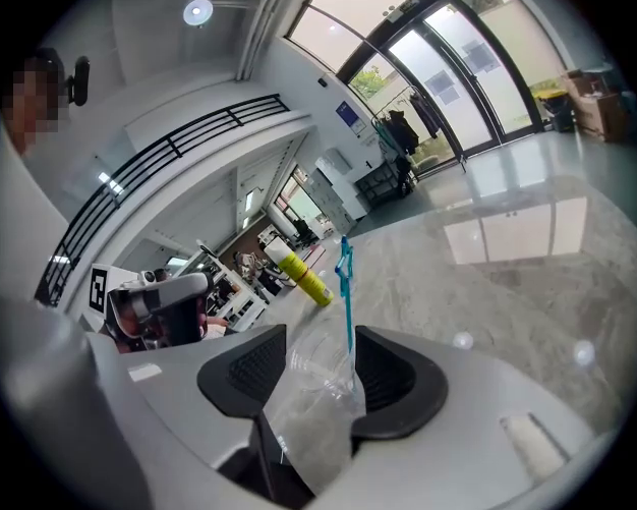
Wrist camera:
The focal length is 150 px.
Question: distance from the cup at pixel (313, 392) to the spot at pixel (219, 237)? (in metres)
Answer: 5.531m

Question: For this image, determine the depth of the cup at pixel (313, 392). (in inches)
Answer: 9.1in

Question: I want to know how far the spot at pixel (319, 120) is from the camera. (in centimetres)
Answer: 268.7cm

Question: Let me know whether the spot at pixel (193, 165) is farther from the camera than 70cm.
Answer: yes

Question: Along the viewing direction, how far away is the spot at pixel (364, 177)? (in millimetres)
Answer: 2999mm

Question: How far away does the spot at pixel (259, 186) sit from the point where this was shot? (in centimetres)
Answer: 422.9cm

